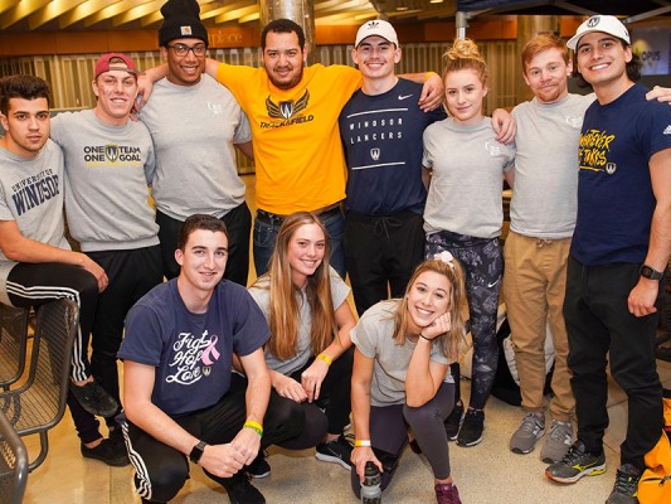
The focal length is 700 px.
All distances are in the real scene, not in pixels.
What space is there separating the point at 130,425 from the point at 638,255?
1.91m

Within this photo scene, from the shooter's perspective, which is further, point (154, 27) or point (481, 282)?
point (154, 27)

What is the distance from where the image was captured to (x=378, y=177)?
123 inches

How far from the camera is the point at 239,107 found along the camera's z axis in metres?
3.34

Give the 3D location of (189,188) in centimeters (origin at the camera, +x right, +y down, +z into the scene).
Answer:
(-66, -29, 315)

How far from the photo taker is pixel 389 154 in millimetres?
3088

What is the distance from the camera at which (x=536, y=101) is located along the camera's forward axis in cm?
298

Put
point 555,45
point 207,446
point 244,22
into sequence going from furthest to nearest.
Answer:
point 244,22 → point 555,45 → point 207,446

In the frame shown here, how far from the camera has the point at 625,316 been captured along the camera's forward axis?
255cm

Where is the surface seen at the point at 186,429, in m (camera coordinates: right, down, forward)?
(-0.54, 0.64, 2.54)

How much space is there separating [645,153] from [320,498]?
1789 mm

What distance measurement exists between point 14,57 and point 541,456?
12461mm

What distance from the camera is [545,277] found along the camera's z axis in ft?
9.88

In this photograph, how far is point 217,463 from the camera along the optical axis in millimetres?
2367

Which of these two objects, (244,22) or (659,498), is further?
(244,22)

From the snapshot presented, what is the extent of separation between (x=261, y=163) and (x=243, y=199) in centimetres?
21

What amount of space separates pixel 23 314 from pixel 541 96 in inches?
88.6

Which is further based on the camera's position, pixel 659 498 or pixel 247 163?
pixel 247 163

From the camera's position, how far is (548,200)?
289cm

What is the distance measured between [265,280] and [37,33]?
11.3 metres

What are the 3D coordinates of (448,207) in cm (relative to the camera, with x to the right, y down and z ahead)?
(48, -19, 299)

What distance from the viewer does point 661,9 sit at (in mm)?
5396

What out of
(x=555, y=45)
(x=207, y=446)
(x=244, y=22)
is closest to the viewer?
(x=207, y=446)
